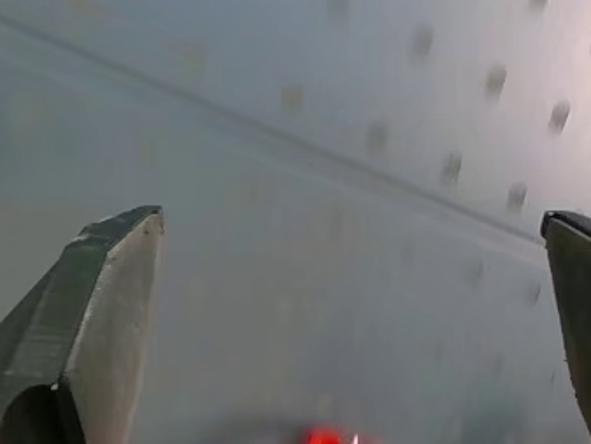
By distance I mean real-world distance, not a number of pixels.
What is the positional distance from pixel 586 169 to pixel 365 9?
0.288 ft

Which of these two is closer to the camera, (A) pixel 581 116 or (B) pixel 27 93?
(B) pixel 27 93

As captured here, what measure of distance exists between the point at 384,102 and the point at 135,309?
3.48 inches

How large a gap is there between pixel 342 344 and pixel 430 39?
85 mm

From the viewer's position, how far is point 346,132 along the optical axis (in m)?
0.170

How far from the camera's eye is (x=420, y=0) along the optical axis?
165 millimetres

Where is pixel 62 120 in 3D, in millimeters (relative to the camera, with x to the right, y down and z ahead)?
(-49, -21, 145)

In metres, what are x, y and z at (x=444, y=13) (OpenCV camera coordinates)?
(0.036, -0.051, 0.168)

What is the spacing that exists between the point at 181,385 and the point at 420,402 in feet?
0.246

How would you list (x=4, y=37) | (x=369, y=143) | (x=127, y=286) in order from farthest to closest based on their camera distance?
(x=369, y=143) → (x=4, y=37) → (x=127, y=286)

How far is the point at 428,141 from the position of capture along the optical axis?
179 millimetres

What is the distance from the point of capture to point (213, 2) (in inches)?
5.81

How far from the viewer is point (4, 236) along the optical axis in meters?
0.150

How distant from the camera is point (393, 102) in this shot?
171 millimetres

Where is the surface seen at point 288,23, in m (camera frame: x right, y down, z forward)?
(-0.002, -0.045, 0.155)

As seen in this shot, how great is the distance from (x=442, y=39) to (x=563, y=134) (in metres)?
0.050

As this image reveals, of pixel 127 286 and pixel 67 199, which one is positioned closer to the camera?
pixel 127 286

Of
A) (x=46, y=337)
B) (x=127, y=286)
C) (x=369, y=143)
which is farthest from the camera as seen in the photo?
(x=369, y=143)

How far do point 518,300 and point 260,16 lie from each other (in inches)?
4.62

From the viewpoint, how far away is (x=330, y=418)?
0.201 m

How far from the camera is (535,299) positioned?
0.212 m

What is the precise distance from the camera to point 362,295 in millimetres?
188
